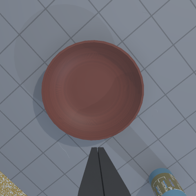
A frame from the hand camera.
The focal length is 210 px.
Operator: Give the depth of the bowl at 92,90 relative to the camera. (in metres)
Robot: ~0.347 metres
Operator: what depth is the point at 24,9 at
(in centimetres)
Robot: ~31.6 centimetres
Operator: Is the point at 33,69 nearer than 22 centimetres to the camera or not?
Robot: No
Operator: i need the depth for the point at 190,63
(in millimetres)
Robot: ~349 millimetres
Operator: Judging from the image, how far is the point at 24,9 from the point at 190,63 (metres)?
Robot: ~0.271 metres
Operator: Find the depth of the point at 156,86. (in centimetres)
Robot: ~35.5 centimetres
